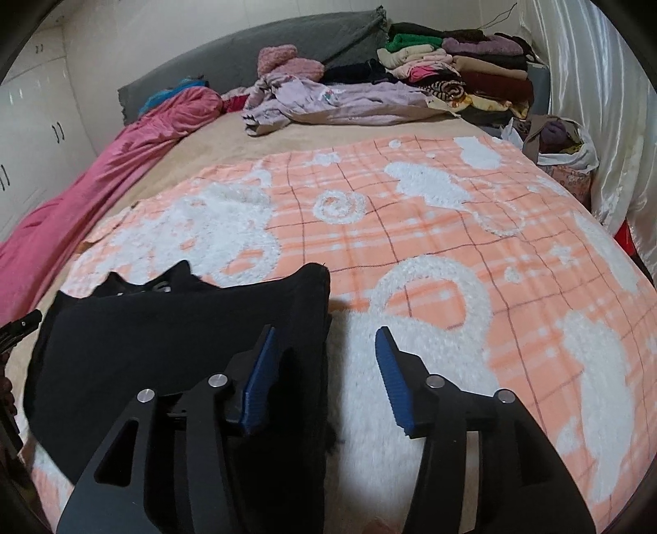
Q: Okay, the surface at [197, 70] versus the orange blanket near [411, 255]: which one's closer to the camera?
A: the orange blanket near [411, 255]
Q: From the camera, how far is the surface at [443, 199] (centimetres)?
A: 26.6 cm
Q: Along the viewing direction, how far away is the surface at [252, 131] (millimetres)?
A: 629 mm
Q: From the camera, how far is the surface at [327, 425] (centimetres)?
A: 13.4 cm
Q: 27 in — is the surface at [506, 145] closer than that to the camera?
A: yes
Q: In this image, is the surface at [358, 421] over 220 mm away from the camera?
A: no
